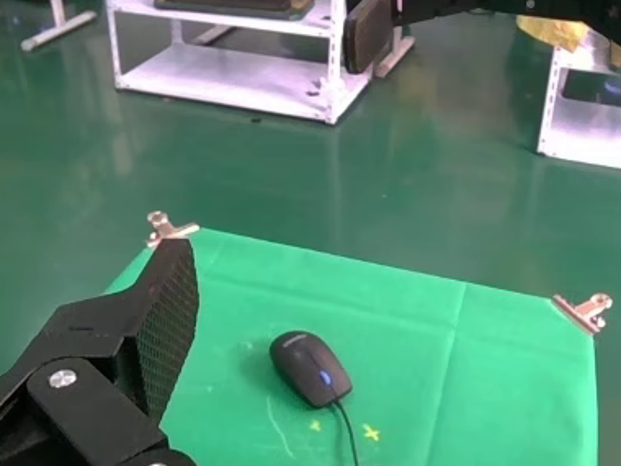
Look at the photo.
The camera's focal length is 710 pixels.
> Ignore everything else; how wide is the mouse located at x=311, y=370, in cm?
5.2 cm
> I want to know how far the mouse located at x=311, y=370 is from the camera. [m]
0.712 m
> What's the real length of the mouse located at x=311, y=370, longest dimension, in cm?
8.8 cm
